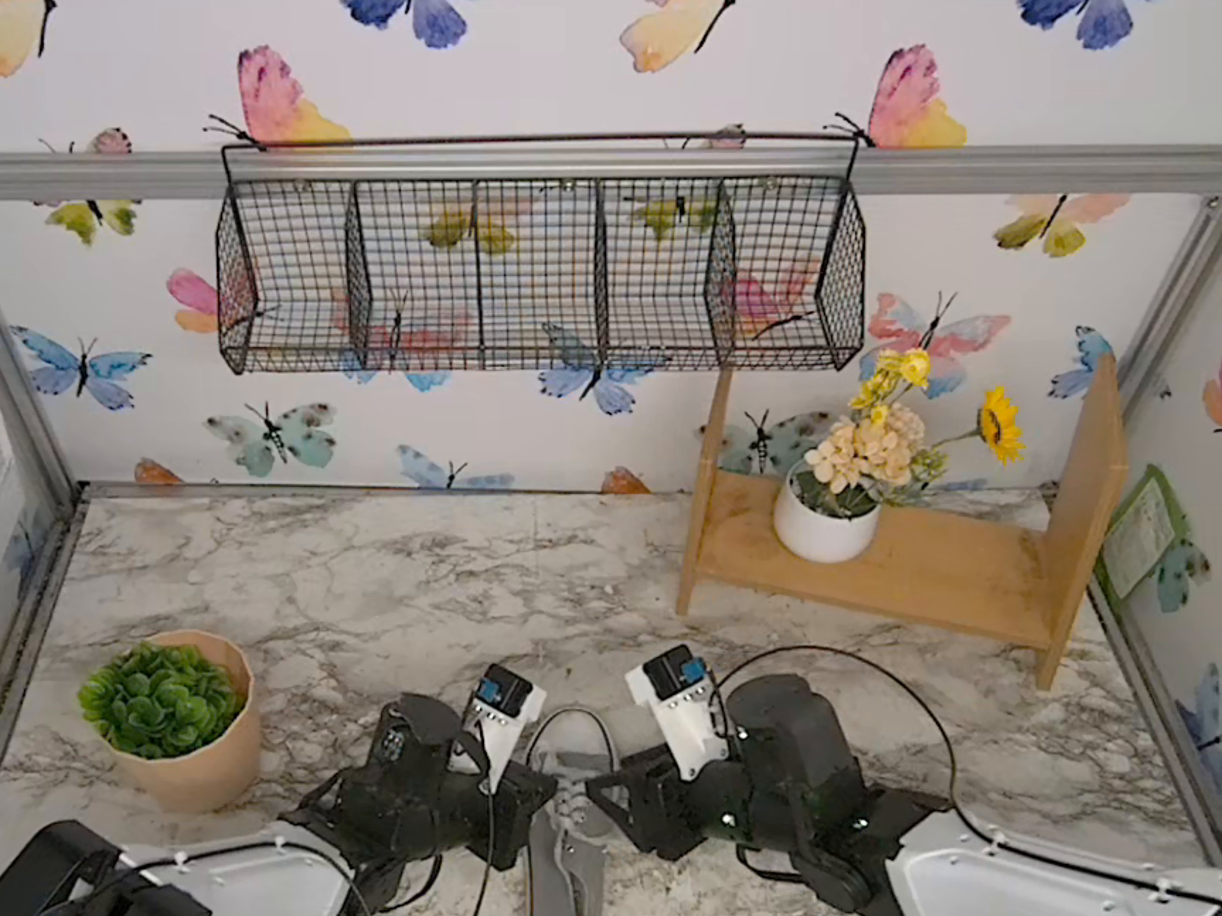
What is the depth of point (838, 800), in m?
0.70
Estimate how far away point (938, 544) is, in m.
1.07
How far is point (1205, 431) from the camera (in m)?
1.04
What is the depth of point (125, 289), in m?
1.06
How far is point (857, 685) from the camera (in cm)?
106.7
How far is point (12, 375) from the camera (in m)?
1.12
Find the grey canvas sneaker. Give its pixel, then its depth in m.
(565, 872), 0.892 m
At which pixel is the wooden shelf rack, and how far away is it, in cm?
(1020, 571), 106.5 cm
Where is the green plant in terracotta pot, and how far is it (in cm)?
(180, 707), 90.5 cm
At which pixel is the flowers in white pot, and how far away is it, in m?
(881, 453), 0.924 m
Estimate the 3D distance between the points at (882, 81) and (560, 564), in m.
0.55
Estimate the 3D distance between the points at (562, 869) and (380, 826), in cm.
22.4
